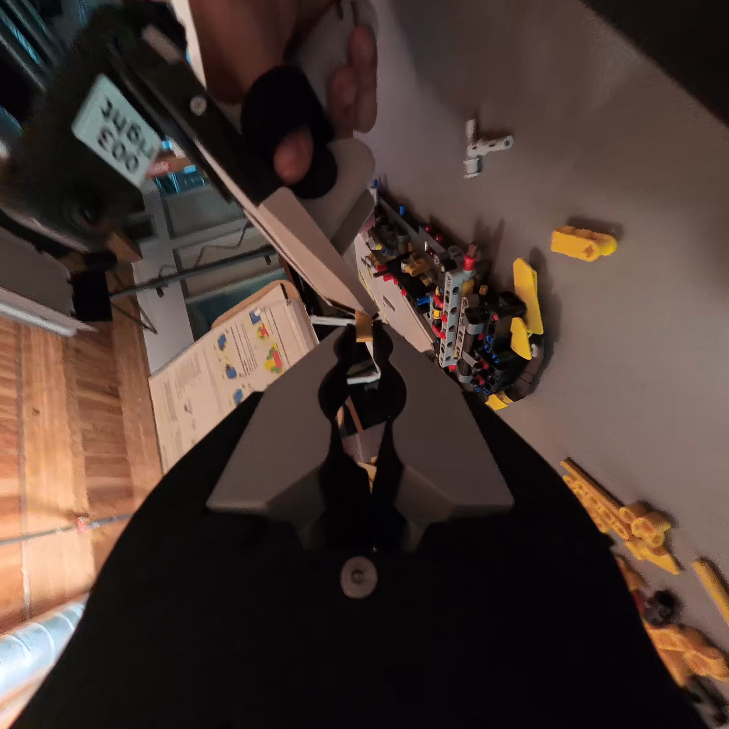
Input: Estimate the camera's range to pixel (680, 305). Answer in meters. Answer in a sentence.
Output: The z-distance from the camera to pixel (680, 305) is 0.097 m.
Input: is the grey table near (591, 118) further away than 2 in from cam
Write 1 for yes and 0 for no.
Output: 1
